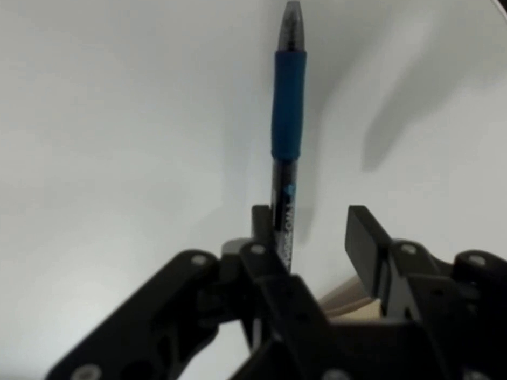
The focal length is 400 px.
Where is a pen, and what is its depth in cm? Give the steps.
Location: (291, 56)
Opposite edges: (271, 135), (301, 136)
Span in pixels = √((301 - 271)² + (136 - 135)²) = 30 px
Actual span ≈ 1.2 cm
Distance from the camera = focal length × actual span / span in pixels = 400 × 1.2 / 30 = 16.0 cm
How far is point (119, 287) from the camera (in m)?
0.210
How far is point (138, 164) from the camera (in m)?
0.182
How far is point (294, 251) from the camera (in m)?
0.208
